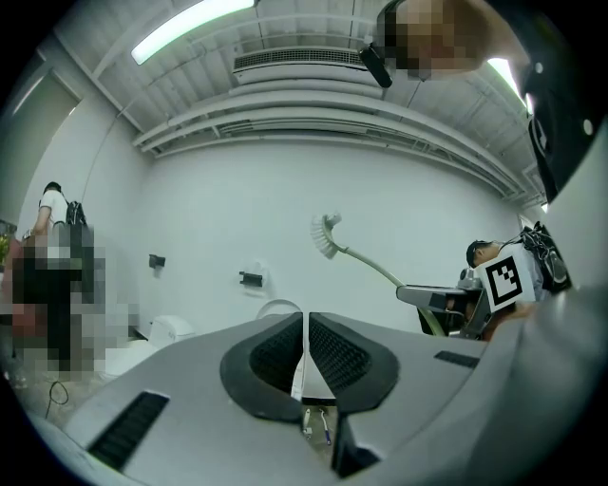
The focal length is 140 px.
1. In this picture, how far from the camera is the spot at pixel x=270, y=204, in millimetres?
About 1199 millimetres from the camera.
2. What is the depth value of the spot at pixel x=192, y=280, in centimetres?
110.9 centimetres, roughly.
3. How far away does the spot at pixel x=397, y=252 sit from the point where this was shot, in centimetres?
Close to 111.2 centimetres.
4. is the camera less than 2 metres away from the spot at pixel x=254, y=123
yep
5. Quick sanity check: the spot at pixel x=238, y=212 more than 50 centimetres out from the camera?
yep
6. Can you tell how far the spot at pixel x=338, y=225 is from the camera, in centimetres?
Roughly 115.7 centimetres from the viewpoint.
